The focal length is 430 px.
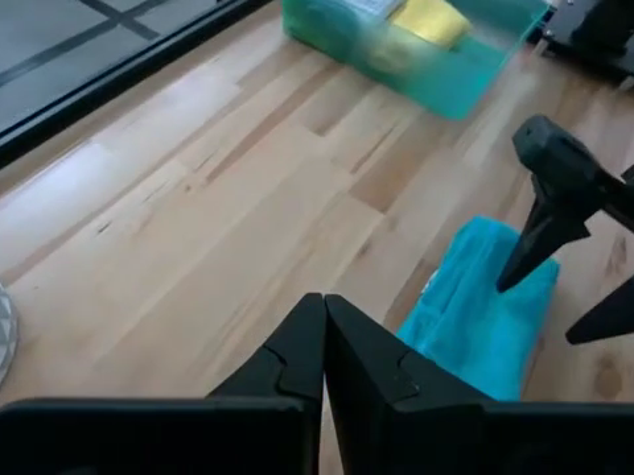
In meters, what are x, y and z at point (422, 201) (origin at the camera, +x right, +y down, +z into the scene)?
(0.094, -0.033, 0.392)

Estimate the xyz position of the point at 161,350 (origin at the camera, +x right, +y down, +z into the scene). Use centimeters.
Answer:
(-10.5, 7.6, 28.1)

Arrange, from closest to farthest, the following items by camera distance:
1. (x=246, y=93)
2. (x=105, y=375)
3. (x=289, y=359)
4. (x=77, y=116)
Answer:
(x=289, y=359) → (x=105, y=375) → (x=77, y=116) → (x=246, y=93)

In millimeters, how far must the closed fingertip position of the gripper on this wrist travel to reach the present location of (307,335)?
32

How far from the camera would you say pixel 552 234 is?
0.293 meters

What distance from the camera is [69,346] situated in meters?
0.271

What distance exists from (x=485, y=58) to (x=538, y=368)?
1.257ft

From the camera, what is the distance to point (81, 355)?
0.884 ft

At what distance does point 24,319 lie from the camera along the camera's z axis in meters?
0.275

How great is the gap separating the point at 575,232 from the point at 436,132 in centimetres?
19.7

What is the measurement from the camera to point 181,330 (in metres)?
0.290

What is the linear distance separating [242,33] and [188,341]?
1.234 feet

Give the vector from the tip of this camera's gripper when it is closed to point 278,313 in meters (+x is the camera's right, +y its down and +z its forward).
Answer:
(-0.032, 0.035, 0.199)

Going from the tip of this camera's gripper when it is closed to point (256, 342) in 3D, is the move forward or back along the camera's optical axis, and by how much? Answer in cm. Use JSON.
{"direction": "forward", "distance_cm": 18.4}

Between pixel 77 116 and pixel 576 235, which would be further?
pixel 77 116

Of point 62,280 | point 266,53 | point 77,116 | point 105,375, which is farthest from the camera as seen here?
point 266,53

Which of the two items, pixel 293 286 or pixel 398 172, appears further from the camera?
pixel 398 172

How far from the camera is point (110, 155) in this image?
365mm

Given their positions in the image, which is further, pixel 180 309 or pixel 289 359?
pixel 180 309

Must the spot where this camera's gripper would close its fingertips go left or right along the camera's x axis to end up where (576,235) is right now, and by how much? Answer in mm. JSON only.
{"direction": "right", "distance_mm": 167}

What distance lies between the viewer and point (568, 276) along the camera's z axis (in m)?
0.370

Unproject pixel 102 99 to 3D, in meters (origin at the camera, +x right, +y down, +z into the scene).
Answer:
(-0.205, -0.132, 0.395)

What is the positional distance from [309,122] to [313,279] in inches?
7.04

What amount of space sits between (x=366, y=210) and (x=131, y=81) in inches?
10.50

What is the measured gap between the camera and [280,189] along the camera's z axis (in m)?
0.375

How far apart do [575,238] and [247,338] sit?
9.06 inches

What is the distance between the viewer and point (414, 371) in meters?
0.066
